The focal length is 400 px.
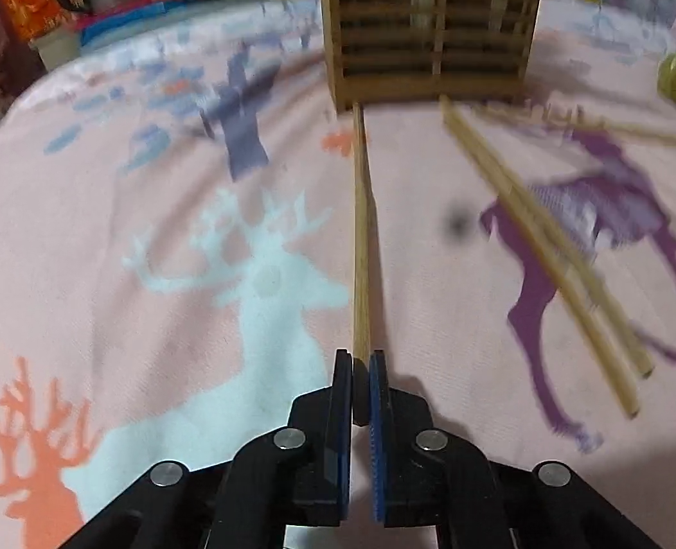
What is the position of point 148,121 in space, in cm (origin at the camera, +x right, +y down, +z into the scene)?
(-14.3, -11.2, 25.4)

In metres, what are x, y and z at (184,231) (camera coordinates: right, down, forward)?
(-0.076, -0.021, 0.184)

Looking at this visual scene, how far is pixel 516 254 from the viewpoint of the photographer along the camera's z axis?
0.168m

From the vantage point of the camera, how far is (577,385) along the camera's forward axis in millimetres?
129

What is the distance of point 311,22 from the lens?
14.49 inches

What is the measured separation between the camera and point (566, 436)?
117 millimetres

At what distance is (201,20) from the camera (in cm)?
38.2

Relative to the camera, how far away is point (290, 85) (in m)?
0.274

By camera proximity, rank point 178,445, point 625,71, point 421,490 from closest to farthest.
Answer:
point 421,490, point 178,445, point 625,71

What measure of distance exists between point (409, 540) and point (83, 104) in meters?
0.420

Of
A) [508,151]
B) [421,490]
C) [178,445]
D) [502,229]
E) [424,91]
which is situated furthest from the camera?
[424,91]

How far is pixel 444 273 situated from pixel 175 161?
168 millimetres

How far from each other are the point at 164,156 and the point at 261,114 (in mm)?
71

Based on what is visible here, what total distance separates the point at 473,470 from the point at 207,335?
0.114m

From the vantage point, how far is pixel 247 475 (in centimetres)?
6.5

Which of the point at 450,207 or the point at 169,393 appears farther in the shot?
the point at 450,207

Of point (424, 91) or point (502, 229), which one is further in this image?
point (424, 91)

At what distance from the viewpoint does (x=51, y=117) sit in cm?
30.0

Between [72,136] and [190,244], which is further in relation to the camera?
[72,136]

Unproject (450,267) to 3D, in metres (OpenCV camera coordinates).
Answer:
(0.049, -0.003, 0.166)

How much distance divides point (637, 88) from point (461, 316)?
0.359 metres

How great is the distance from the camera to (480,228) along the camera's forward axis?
0.179 m

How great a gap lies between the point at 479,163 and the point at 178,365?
184 millimetres
